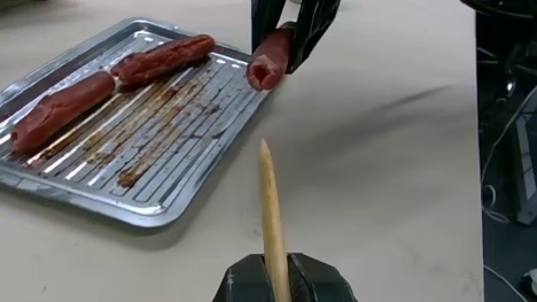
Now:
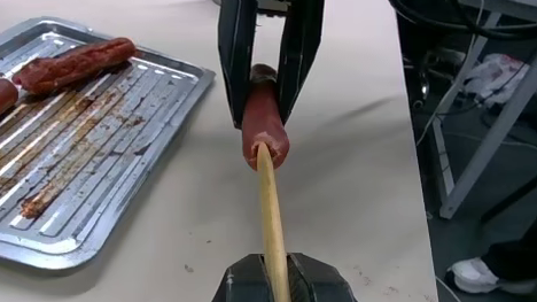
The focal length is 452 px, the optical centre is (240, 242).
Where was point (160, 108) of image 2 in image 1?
[235, 98]
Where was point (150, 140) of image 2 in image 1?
[226, 126]
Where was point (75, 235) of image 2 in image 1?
[161, 202]
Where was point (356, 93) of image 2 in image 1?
[423, 87]
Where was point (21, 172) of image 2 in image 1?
[117, 150]
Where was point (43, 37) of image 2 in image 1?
[135, 34]
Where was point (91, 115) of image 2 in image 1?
[175, 103]
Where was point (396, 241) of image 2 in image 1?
[448, 225]
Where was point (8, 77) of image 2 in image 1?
[107, 70]
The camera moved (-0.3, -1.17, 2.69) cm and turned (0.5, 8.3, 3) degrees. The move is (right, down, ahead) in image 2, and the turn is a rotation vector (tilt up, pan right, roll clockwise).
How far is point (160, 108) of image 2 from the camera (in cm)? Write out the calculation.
Same point in image 1: (235, 98)
Lens distortion: small
With the camera's turn undone = (235, 98) rotated by (-0.5, -8.3, -3) degrees = (162, 103)
Shift in y = 103 − 108 = -5 px, too small to triangulate
Depth by eye ≈ 26.9 cm
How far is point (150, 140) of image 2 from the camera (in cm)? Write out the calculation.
Same point in image 1: (226, 126)
Lens distortion: small
With the camera's turn undone = (226, 126) rotated by (-0.5, -8.3, -3) degrees = (154, 131)
Shift in y = 131 − 140 = -9 px, too small to triangulate
Depth by eye ≈ 24.0 cm
